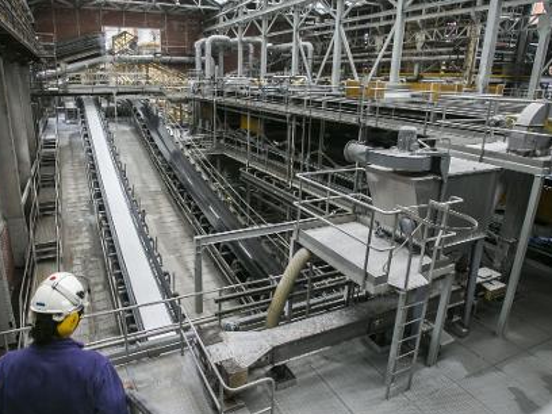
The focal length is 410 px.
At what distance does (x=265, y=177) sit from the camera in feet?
59.0

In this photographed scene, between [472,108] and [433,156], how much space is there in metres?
7.34

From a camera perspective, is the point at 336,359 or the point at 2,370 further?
the point at 336,359

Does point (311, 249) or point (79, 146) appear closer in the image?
point (311, 249)

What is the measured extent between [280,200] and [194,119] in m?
9.72

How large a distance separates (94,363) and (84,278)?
25.9 ft

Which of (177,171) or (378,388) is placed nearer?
(378,388)

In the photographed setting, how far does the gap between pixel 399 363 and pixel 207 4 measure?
34.1 metres

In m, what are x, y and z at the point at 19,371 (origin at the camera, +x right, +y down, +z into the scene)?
(-1.39, 0.89, 2.10)

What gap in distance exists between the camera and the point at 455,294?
5.88m

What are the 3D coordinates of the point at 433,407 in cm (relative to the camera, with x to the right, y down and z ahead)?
(174, 225, 487)

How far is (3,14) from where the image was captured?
316 inches

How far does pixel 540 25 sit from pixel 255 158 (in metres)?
11.2

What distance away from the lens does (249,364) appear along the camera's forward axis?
434 cm

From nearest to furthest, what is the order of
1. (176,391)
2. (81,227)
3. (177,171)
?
(176,391)
(81,227)
(177,171)

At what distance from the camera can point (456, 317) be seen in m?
6.25

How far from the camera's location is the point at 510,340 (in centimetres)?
615

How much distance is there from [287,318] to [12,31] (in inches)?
345

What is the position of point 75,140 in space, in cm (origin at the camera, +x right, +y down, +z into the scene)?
(-987, -328, 1892)

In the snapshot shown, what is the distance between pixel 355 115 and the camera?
37.7 ft

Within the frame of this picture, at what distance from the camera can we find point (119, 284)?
8.66 meters

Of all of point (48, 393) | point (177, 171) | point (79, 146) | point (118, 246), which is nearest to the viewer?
point (48, 393)

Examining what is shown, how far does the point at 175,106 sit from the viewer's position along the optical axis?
27.7m
